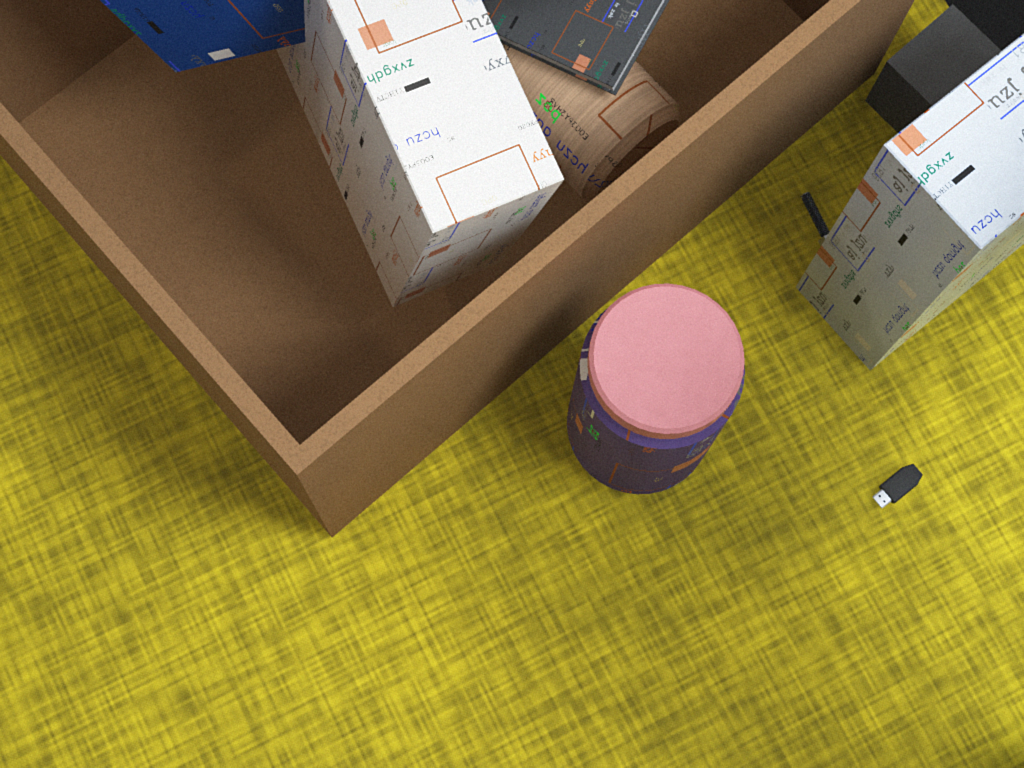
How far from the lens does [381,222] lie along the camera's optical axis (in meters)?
0.773

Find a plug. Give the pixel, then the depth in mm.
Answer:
(897, 485), 858 mm

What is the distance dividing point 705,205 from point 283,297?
23.2cm

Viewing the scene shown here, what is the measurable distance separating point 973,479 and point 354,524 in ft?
1.078

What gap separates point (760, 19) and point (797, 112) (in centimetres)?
10.1

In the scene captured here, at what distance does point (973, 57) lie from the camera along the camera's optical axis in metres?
0.870

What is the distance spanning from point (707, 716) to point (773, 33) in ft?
1.256

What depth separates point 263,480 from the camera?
85.8 cm

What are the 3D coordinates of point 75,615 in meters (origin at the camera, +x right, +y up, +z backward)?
(-0.225, -0.119, -0.838)

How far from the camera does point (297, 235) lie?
888mm

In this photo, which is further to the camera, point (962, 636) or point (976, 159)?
point (962, 636)

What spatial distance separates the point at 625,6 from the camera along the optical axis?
2.696 feet

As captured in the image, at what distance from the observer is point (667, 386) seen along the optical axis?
73.0 cm

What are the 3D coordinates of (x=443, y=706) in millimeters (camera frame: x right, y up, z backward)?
(-35, -164, -831)

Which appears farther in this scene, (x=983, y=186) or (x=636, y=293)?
(x=636, y=293)

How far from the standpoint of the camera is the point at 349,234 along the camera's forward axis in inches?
35.00

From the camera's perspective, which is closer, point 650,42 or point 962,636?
point 962,636

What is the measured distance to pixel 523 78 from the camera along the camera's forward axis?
847 mm

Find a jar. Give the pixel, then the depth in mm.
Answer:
(654, 387), 730 mm
